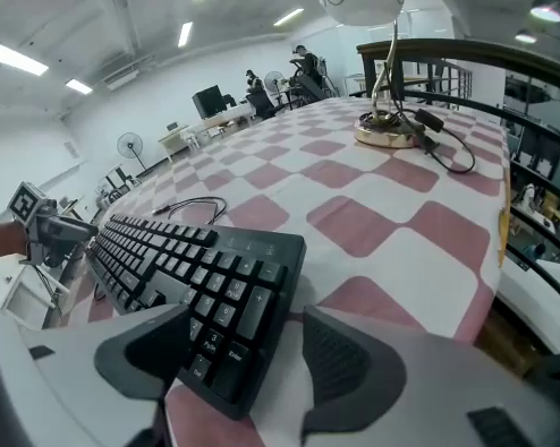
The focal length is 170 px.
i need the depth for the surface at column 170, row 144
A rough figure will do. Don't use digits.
Fourteen feet.
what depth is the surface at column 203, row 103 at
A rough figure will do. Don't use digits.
Eight feet.
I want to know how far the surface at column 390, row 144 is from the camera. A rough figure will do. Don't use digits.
One foot.
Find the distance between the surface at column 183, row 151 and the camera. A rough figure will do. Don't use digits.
Fifteen feet.
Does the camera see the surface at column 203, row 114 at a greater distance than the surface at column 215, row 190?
Yes.
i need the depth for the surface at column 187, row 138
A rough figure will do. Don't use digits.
Eight feet.
